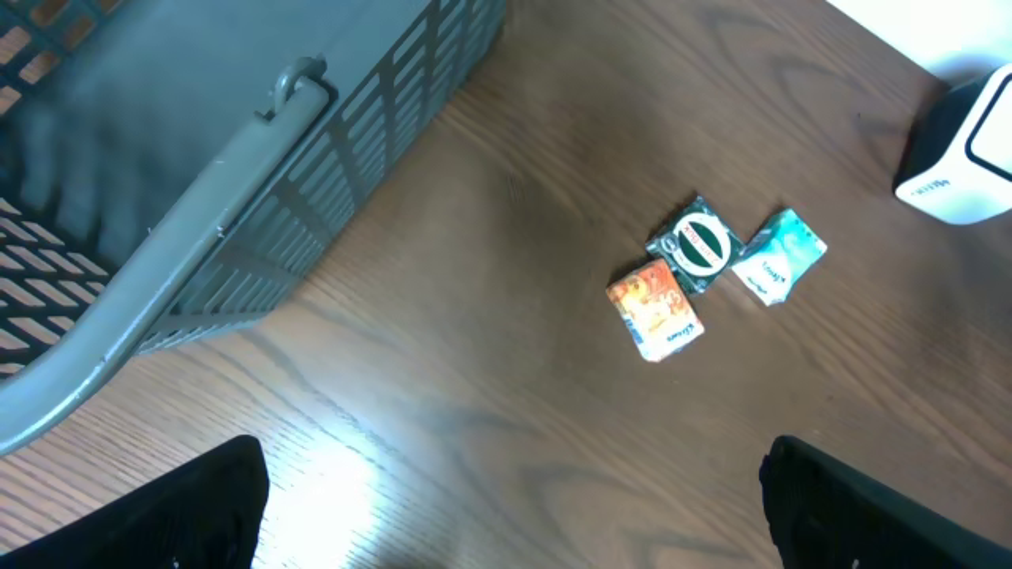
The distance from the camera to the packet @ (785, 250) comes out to 18 inches.
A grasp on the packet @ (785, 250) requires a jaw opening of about 2 inches.
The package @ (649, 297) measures 2 inches across.
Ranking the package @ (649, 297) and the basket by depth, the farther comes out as the package.
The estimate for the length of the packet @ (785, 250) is 3 inches.
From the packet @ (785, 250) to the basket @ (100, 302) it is 19 inches.
